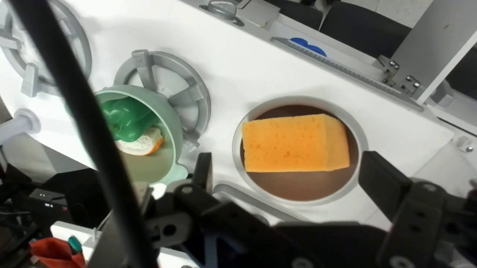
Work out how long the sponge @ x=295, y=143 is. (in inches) Probably 4.7 in.
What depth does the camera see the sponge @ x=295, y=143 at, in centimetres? Maybe 29.1 cm.
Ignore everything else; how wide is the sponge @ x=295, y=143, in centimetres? That'd be about 5.9 cm.
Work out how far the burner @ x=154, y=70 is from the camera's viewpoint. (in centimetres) The burner @ x=154, y=70 sits about 32.7 cm away.
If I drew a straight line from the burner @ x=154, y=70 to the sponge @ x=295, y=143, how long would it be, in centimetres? It comes to 18.7 cm.
